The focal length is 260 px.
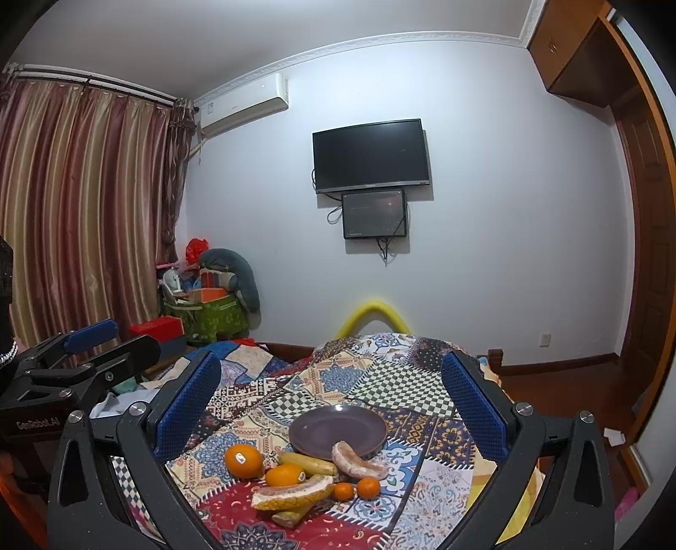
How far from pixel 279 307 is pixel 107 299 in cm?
133.4

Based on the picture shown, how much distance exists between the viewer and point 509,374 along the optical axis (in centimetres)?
142.7

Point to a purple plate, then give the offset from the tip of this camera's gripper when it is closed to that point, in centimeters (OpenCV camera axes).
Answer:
(338, 429), offset (1.5, 26.9, 34.8)

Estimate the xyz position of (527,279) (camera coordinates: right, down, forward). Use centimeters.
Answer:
(125.6, -0.8, 132.0)

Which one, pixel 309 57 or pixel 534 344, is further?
pixel 309 57

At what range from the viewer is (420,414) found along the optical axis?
0.51 metres

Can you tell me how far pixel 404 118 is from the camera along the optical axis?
4.641ft

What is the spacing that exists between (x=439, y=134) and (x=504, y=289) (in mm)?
1060

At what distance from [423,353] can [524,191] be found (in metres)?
1.29

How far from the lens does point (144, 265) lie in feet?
5.34

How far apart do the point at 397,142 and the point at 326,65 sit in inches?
36.02

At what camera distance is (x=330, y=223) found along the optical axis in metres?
1.71

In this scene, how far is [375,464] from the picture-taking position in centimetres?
36.2

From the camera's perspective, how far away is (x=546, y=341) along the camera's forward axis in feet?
4.33

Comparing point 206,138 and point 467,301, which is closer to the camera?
point 467,301

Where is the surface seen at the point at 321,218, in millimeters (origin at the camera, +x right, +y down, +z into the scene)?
(-60, -419, 1720)

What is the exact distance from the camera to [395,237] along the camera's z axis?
4.986 feet
